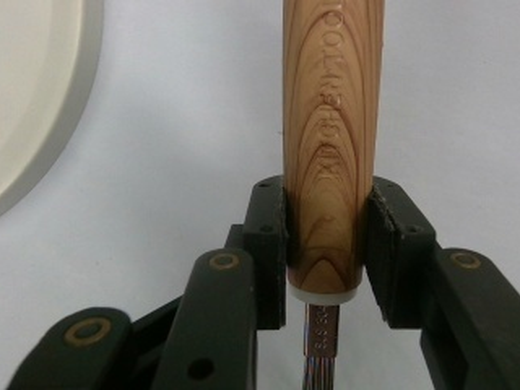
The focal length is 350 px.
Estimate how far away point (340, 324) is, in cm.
14.9
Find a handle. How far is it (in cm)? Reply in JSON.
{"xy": [333, 28], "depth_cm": 7.8}
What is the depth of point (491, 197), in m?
0.146
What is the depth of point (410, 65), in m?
0.142
